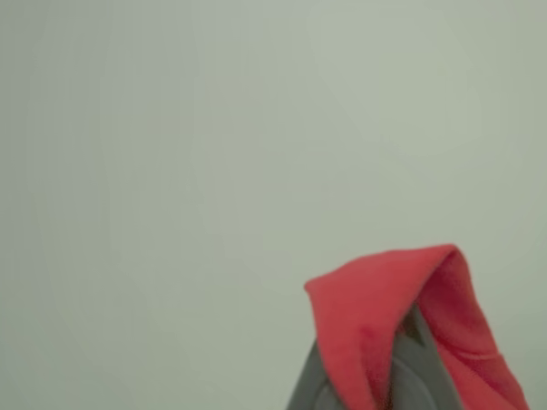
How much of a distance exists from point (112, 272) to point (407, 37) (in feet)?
1.89

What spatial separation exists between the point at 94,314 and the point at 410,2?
2.224 feet

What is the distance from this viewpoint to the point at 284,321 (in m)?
0.66

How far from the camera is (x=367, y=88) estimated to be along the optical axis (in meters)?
0.71

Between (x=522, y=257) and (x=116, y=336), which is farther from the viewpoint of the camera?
(x=522, y=257)

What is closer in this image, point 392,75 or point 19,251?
point 19,251

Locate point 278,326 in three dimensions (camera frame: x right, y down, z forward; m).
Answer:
(0.009, 0.176, 0.654)

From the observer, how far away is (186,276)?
25.37 inches

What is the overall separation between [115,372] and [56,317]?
100mm

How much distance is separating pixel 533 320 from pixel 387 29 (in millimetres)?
577

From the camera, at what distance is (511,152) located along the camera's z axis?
0.75 meters

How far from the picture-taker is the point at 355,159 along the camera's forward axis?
27.53 inches

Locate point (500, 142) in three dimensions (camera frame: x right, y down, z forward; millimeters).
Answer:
(406, -114, 745)

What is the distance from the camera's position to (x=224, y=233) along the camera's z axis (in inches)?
25.94

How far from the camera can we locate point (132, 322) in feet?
2.06

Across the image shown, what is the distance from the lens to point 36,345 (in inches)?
23.98

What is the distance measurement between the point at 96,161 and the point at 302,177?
273 mm

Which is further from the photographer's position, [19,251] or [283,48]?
[283,48]

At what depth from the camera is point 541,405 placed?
70.6cm

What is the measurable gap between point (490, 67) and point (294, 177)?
424mm

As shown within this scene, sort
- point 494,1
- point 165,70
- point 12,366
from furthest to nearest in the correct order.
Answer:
1. point 494,1
2. point 165,70
3. point 12,366

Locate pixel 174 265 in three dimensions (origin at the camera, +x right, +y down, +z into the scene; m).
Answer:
(-0.129, 0.083, 0.644)

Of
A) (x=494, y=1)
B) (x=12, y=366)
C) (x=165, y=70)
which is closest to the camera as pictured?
(x=12, y=366)
